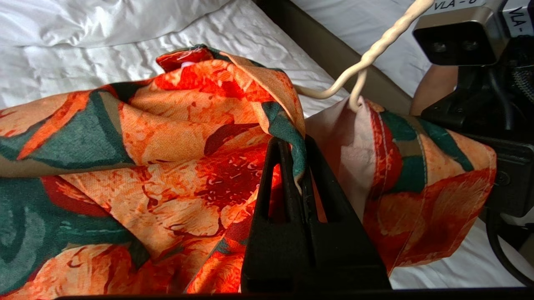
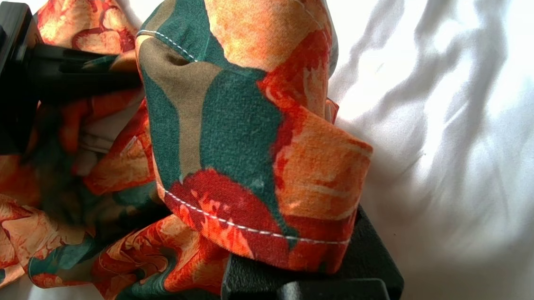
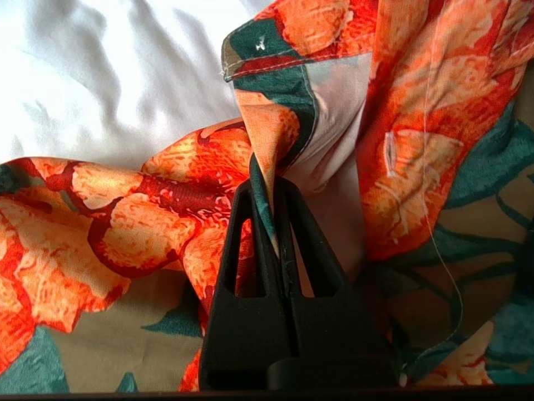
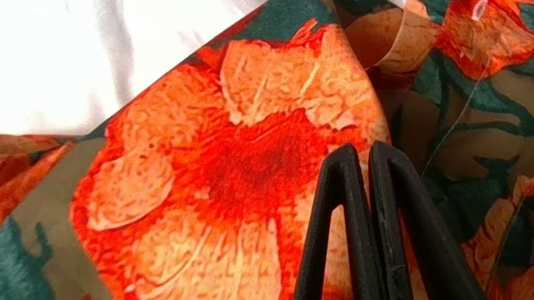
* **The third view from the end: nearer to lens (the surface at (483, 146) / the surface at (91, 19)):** The surface at (483, 146).
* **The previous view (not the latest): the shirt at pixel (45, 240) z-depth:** 141 millimeters.
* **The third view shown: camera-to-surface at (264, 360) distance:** 72 millimeters.
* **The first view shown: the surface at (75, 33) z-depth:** 668 millimeters.
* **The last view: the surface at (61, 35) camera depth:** 214 millimeters.
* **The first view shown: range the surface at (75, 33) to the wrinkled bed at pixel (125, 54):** 120 millimeters.
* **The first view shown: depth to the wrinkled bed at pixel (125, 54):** 700 millimeters.
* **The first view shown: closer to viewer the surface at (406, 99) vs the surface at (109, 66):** The surface at (109, 66).
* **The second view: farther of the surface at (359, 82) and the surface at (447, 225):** The surface at (359, 82).
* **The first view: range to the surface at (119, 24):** 695 millimeters.
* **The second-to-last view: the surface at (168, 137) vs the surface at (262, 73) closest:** The surface at (262, 73).
